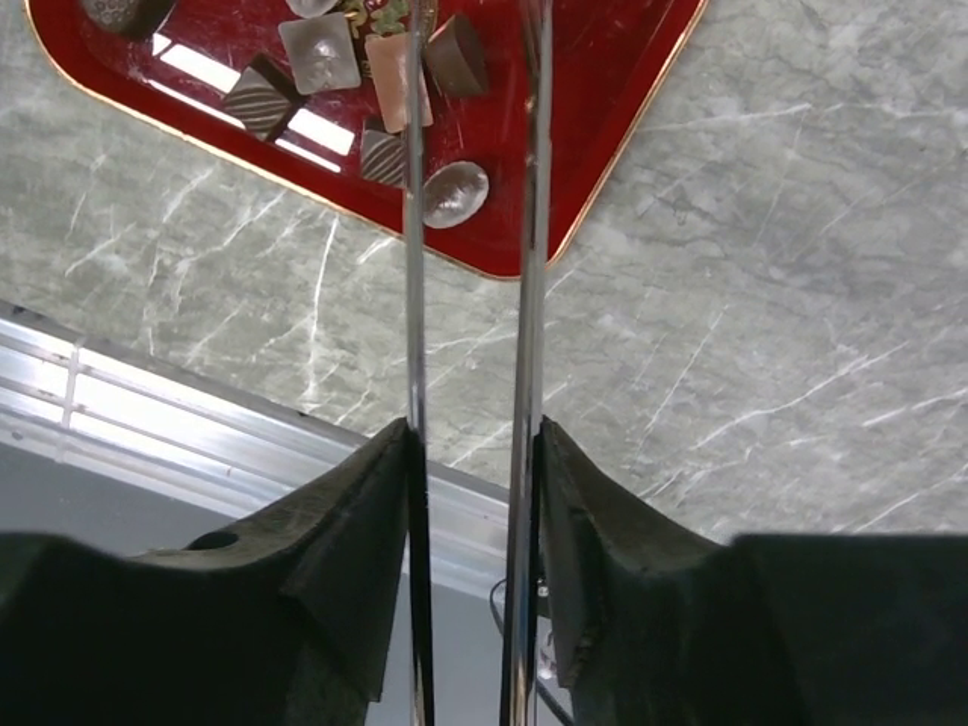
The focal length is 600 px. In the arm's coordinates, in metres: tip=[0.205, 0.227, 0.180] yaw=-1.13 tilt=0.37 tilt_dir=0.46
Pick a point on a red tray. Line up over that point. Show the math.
Red tray: at (616, 46)
Where the gripper would land: (489, 236)
Offset right in the picture ≈ 0.054 m
Offset up in the picture ≈ 0.083 m
Picture right, in the arm's axes = (cos(yaw), sin(yaw)) = (cos(-1.13), sin(-1.13)) = (0.427, -0.904)
Picture up, in the arm's axes = (-sin(yaw), cos(yaw)) = (0.904, 0.427)
Move = offset right × picture right + offset up × picture up = 0.054 × (0.427, -0.904) + 0.083 × (0.904, 0.427) = (0.098, -0.013) m
Target = tip + move = (0.205, 0.227) + (0.098, -0.013) = (0.303, 0.214) m
Length of the move = √(0.098² + (-0.013)²) = 0.099 m
Lined up before moving (within 0.02 m)? 0.099 ≥ 0.02, so no
